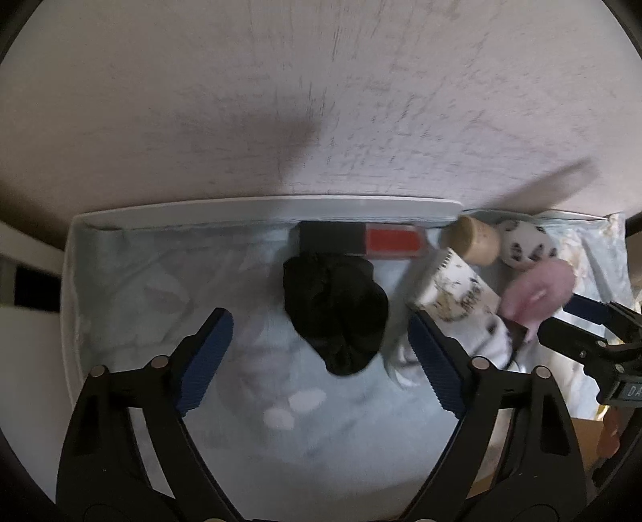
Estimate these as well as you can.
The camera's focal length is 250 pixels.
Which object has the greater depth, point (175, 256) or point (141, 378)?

Point (175, 256) is further.

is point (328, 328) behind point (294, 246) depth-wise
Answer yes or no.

No

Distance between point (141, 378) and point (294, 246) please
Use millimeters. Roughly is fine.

~110 mm

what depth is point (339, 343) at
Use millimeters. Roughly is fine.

I'd estimate 127 mm.

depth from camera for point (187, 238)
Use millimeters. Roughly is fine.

The depth is 135 mm.

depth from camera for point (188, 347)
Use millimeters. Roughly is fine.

Roughly 78 mm.

